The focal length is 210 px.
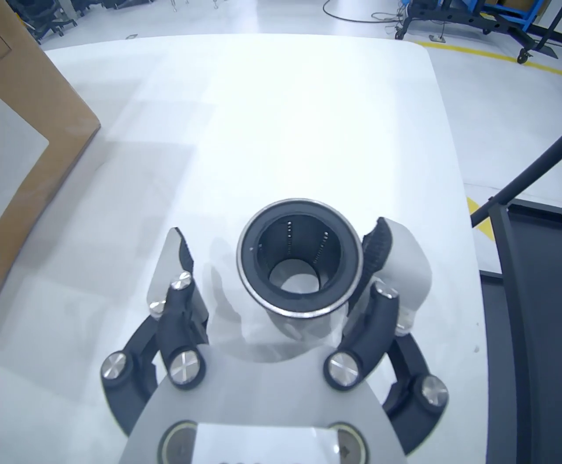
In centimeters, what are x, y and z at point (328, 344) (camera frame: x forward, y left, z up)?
(12.6, -3.2, -7.2)

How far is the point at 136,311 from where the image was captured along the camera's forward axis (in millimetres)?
146

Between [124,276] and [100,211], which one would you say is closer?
[124,276]

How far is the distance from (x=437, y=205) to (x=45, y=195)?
0.361m

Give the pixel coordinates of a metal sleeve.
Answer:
[285,247]

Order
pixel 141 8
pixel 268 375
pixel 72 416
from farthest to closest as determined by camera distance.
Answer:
pixel 141 8, pixel 72 416, pixel 268 375

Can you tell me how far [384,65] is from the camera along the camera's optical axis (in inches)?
9.74

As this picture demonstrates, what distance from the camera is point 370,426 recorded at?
0.048 m

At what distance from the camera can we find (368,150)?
190mm

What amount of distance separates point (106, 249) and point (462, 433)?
271 mm

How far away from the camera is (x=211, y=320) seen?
0.138 meters

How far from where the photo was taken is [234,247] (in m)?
0.160

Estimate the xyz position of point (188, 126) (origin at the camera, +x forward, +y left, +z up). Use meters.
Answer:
(0.228, 0.096, 0.110)

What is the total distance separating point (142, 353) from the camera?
74 millimetres

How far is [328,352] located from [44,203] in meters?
0.287

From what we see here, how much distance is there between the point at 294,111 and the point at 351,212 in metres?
0.133

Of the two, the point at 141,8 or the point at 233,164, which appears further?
the point at 141,8

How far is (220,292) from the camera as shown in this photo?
14.6 centimetres
